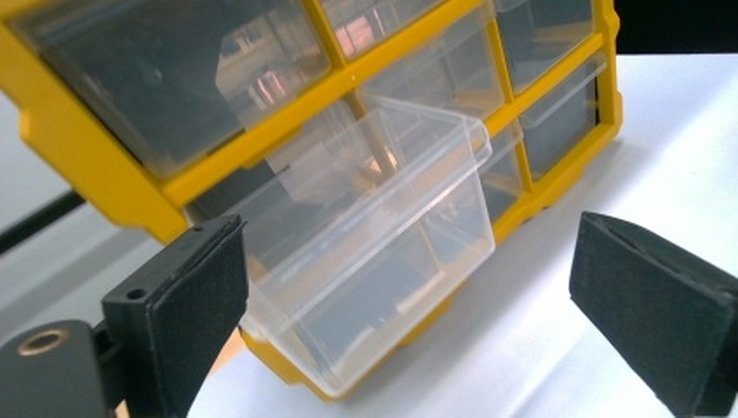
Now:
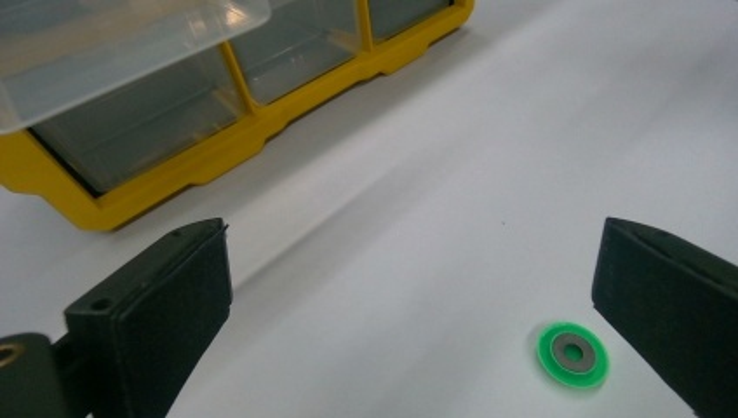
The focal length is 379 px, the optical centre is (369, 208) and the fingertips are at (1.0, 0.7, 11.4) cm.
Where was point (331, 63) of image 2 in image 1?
[498, 211]
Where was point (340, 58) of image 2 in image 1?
[505, 204]
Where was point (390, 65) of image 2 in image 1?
[552, 198]
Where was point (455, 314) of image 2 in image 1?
out of view
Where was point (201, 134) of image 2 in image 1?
[400, 299]
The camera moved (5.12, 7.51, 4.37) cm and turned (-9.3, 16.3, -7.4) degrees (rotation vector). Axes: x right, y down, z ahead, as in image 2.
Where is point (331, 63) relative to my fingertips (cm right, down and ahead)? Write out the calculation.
Match in image 1: (498, 211)
Lens distortion: small
Corrected for the turn = (498, 211) rotated by (9.3, -16.3, 7.4) degrees = (389, 159)
Disparity in y = 159 - 63 = 96 px
Pixels from centre = 159 - 208 = -49 px
Depth = (focal length * move down - pixels from centre * move ahead) / disparity = (379 * 7.51 - (-49) * 4.37) / 96 = (2846.29 - (-214.13)) / 96 = 3060.42 / 96 = 31.9 cm
Right of the camera = (x - centre x) * depth / focal length = (331 - 369) * 31.9 / 379 = -3.2 cm
Down from the camera = (y - centre y) * depth / focal length = (63 - 208) * 31.9 / 379 = -12.2 cm
Offset = (right, down, depth) - fingertips = (-3.2, -12.2, 31.9) - (1.0, 0.7, 11.4) = (-4.2, -12.9, 20.5) cm
Is that point where the fingertips would close? no
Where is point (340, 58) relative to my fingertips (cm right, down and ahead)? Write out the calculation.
Match in image 1: (505, 204)
Lens distortion: small
Corrected for the turn = (505, 204) rotated by (9.3, -16.3, 7.4) degrees = (396, 154)
Disparity in y = 154 - 58 = 96 px
Pixels from centre = 154 - 208 = -54 px
Depth = (focal length * move down - pixels from centre * move ahead) / disparity = (379 * 7.51 - (-54) * 4.37) / 96 = (2846.29 - (-235.98)) / 96 = 3082.27 / 96 = 32.1 cm
Right of the camera ~ -2.5 cm
Down from the camera ~ -12.9 cm
Offset = (right, down, depth) - fingertips = (-2.5, -12.9, 32.1) - (1.0, 0.7, 11.4) = (-3.5, -13.6, 20.7) cm
Is that point where the fingertips would close? no
